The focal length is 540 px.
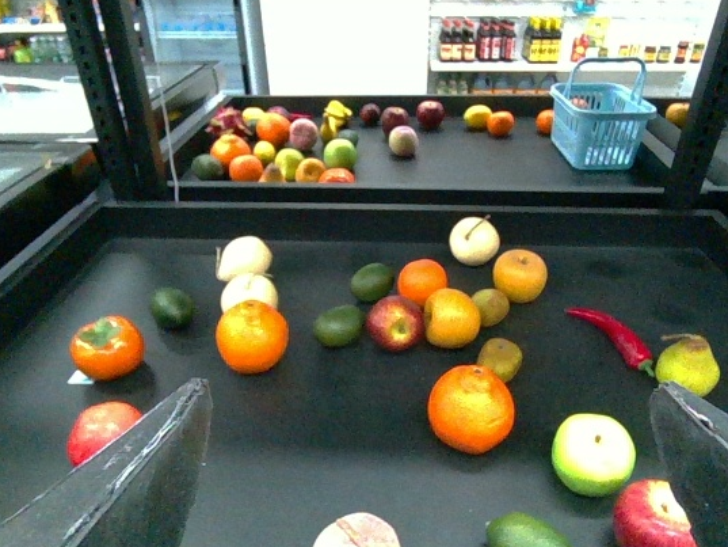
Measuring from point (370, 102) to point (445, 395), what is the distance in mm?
1366

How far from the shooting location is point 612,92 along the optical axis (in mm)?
1453

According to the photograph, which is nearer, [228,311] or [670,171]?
[228,311]

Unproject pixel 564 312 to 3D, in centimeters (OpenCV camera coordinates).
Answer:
(30.9, 6.1, 81.8)

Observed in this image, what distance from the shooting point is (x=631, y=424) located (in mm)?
628

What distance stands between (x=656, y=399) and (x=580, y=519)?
50.9 centimetres

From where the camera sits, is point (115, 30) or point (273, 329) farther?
point (115, 30)

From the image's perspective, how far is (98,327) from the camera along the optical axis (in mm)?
715

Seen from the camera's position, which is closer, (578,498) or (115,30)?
(578,498)

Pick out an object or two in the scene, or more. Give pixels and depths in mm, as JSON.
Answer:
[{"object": "counter", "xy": [289, 422], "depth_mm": 655}, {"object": "red chilli", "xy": [612, 335], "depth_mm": 750}]

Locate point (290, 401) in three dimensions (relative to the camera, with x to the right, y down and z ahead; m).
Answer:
(-0.092, 0.162, 0.686)

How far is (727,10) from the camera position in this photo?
82.1cm

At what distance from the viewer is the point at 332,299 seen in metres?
0.872

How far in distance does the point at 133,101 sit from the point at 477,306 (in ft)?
2.376

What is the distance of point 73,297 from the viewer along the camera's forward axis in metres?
0.905

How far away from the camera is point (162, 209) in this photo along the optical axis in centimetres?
104.5

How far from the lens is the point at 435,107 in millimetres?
1601

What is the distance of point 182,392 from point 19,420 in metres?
0.723
